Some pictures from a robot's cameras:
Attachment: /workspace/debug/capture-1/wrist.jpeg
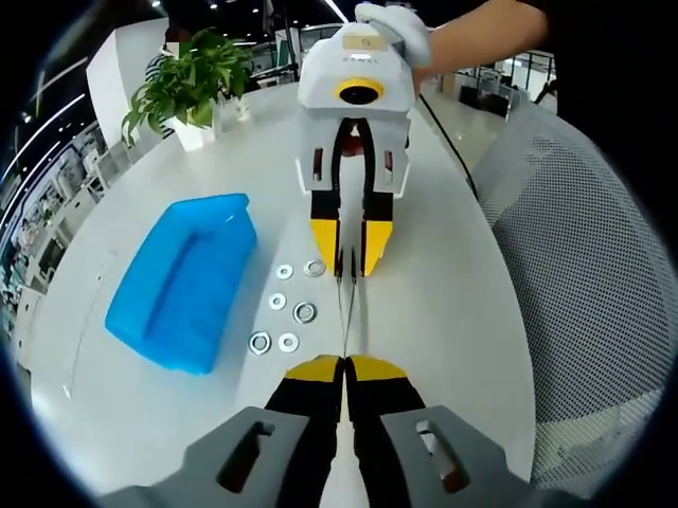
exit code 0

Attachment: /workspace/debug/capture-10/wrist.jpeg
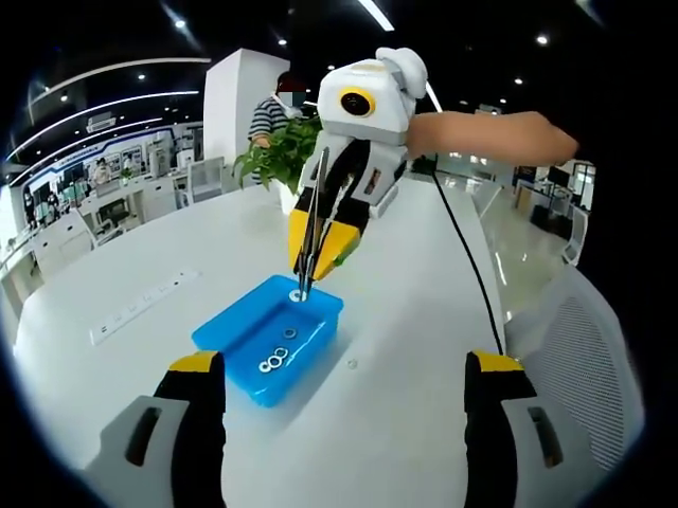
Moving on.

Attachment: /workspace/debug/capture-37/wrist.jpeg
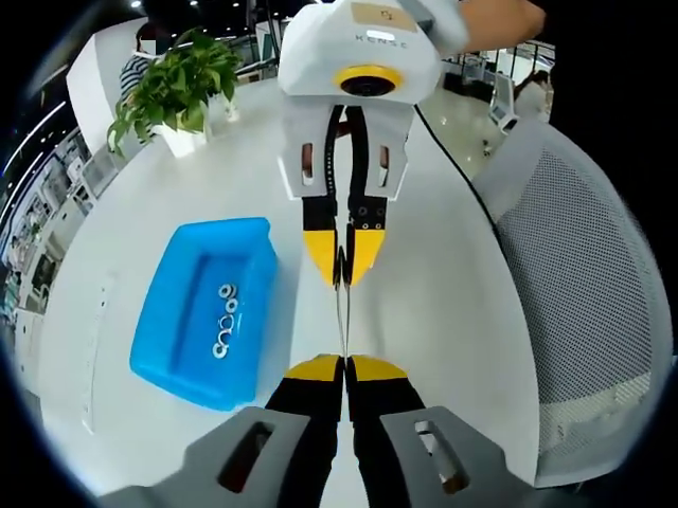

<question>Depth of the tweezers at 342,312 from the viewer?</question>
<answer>Depth: 19.4 cm.</answer>
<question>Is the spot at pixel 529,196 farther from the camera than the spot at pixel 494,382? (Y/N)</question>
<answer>Y</answer>
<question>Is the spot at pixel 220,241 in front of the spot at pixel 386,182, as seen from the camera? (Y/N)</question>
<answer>N</answer>
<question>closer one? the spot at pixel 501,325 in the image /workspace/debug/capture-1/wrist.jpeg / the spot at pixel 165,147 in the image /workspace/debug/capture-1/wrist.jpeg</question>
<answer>Closer: the spot at pixel 501,325 in the image /workspace/debug/capture-1/wrist.jpeg</answer>
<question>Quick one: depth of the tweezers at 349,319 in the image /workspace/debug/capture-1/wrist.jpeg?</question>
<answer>The depth is 16.8 cm.</answer>
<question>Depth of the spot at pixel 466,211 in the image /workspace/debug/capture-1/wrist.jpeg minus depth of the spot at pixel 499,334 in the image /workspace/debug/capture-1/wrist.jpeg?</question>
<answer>I'd say 9.5 cm.</answer>
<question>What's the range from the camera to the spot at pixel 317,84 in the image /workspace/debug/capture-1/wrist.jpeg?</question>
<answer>It's 9.7 cm away.</answer>
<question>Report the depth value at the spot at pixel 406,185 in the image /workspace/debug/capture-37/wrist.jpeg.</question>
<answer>Close to 29.7 cm.</answer>
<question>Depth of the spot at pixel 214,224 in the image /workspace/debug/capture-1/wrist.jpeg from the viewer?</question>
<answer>Roughly 22.4 cm.</answer>
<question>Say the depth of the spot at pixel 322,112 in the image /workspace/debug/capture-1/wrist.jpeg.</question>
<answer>Close to 14.0 cm.</answer>
